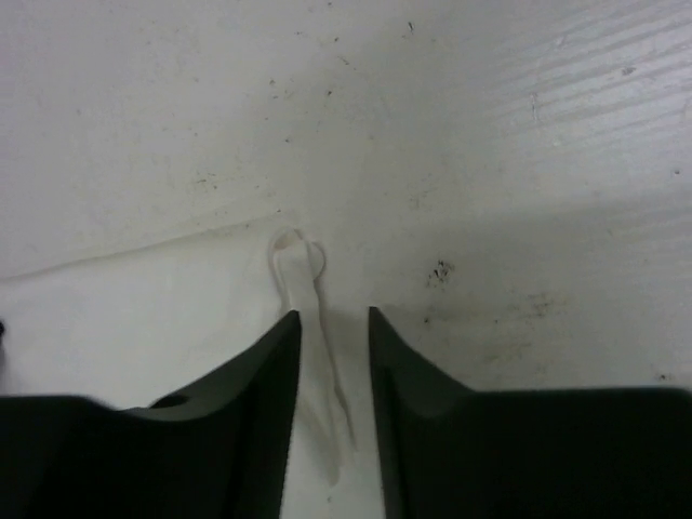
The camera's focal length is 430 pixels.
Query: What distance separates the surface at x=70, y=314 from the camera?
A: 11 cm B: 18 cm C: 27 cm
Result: C
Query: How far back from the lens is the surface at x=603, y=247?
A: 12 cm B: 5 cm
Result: A
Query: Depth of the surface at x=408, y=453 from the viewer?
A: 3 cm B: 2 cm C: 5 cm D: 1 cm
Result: C
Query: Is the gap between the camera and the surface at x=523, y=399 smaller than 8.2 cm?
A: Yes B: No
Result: A
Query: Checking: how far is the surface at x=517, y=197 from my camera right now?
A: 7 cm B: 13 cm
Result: B
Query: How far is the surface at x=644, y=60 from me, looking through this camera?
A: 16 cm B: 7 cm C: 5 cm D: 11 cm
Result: D
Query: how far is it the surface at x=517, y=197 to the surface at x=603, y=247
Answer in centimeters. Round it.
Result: 3 cm
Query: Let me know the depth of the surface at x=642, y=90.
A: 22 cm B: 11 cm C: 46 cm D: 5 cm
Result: B
